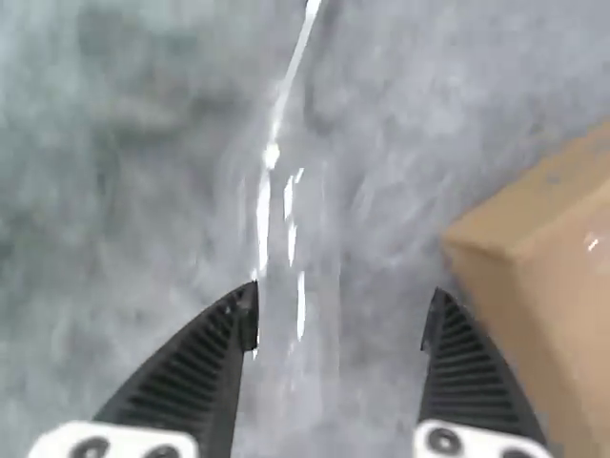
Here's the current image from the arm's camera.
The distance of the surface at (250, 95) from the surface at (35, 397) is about 14 cm.
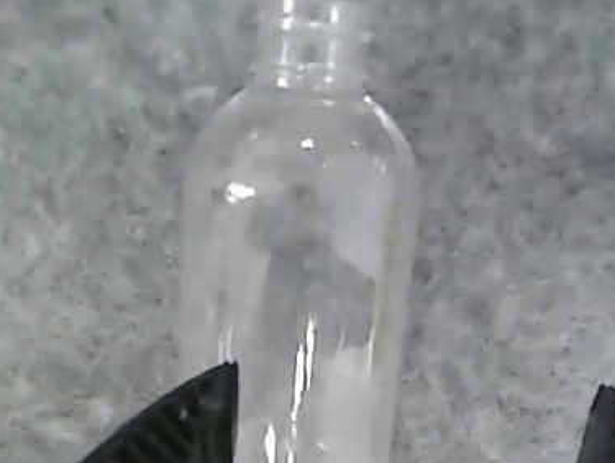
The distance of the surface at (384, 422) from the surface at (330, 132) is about 7 cm.
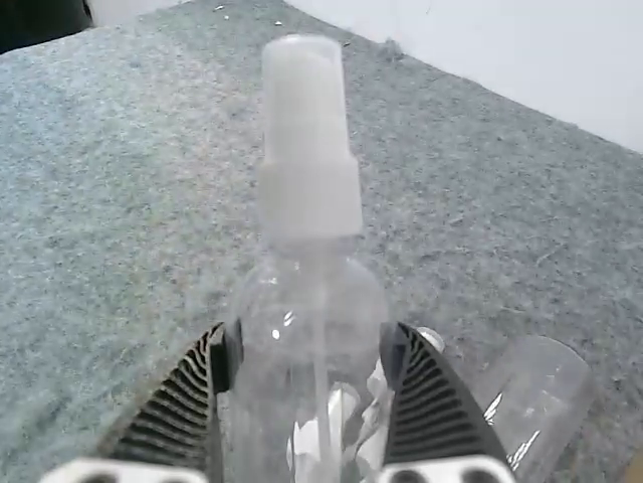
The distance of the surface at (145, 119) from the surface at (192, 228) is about 15 cm.
